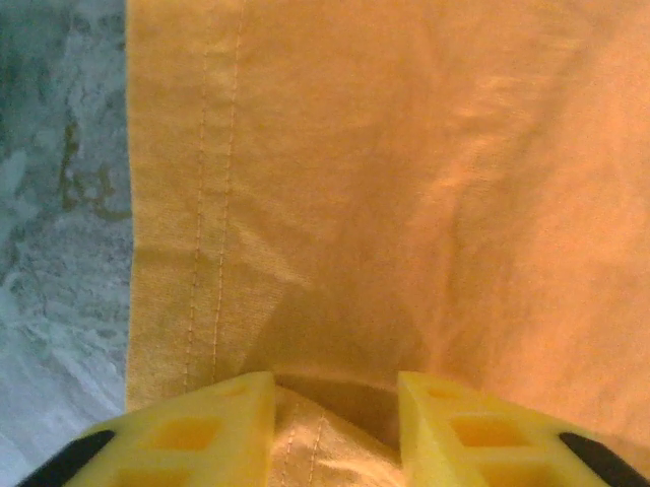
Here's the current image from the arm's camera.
The direct distance between the surface at (535, 151) and the surface at (458, 186) works out to 2 centimeters.
The Euclidean distance from the surface at (549, 119) to the stitched hem at (203, 203) measures 8 centimeters.
The camera sees the stitched hem at (203, 203) at a depth of 9 centimeters.
As far as I can tell, the surface at (517, 72) is 9 centimeters from the camera.
The distance of the surface at (517, 72) from the surface at (4, 141) is about 12 centimeters.
The distance from the camera to the surface at (4, 141) is 9 centimeters.
Looking through the camera, the surface at (458, 159) is about 9 centimeters away.
